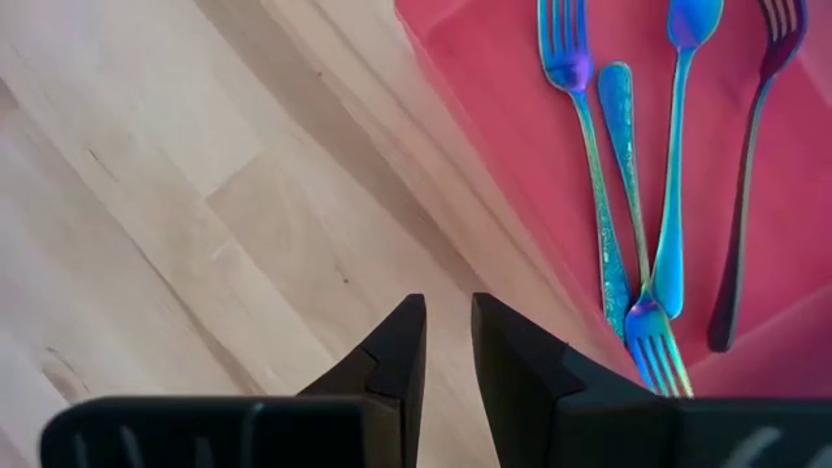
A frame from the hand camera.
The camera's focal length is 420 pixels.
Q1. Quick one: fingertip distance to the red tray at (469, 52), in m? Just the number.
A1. 0.163

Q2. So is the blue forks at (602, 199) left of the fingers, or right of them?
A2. right

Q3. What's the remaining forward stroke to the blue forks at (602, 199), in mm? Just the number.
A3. 120

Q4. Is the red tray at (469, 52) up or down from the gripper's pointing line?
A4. up

